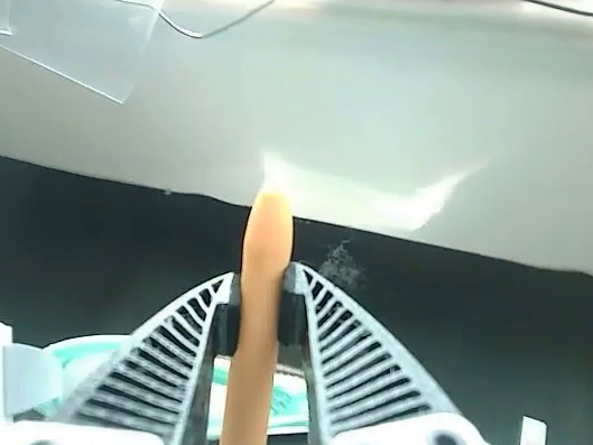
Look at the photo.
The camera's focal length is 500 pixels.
Can you see whether pixel column 190, row 31 or pixel column 9, row 312 is farther from the camera?

pixel column 9, row 312

distance from camera to pixel column 528, row 359, in cm? Round it. Just the number.

45

Which one's further back, pixel column 552, row 419 or pixel column 175, row 139?

pixel column 175, row 139

How far away does pixel column 539, row 318 sit from the point where this was shot, in cm? Round it. Just the number.

48

what's the real distance pixel column 552, row 419 to pixel column 190, row 31
Use cm. Round it. Just the number.

44

How far off is pixel column 175, row 139 from pixel column 528, row 359, in cm? Round it. Just the number.

40

How much distance lies between pixel column 539, row 318 and pixel column 9, row 312, point to point, in cm? Round it. Just the number.

53

